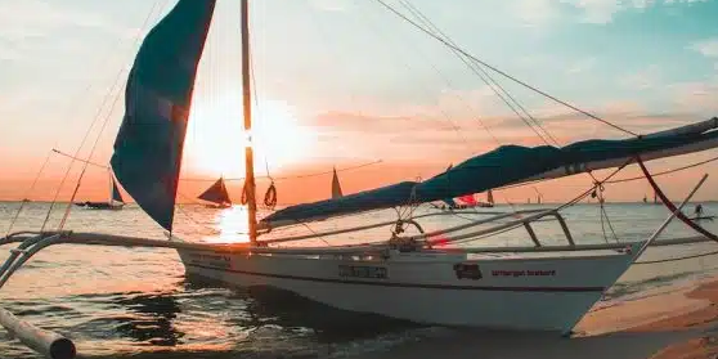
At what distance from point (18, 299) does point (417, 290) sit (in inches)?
445

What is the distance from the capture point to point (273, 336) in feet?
36.6

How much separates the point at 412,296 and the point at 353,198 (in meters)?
2.66

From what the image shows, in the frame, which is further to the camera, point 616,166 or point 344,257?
point 344,257

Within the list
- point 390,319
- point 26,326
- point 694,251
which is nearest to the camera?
point 26,326

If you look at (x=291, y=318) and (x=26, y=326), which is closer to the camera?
(x=26, y=326)

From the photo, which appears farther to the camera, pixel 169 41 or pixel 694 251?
pixel 694 251

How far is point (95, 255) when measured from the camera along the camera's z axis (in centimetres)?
3031

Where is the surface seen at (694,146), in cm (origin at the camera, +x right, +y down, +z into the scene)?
(483, -47, 905)

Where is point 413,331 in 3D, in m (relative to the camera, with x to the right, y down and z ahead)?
(0.98, 2.79, 11.13)

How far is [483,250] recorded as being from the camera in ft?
38.7

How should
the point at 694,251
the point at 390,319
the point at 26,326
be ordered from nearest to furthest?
the point at 26,326
the point at 390,319
the point at 694,251

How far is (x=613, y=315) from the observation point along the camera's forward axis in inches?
518

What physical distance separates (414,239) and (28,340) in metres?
6.68

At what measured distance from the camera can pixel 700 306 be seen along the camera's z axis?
1307 cm

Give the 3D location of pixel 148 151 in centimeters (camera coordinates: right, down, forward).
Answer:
(-443, -57, 1265)

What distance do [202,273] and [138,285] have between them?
4290mm

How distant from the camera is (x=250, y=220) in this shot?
14.9 m

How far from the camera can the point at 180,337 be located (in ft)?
37.0

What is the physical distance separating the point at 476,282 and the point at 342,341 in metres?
2.57

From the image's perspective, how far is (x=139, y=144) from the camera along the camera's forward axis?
1264cm

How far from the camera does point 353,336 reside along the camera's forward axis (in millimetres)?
11061

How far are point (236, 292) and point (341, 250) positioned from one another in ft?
12.9
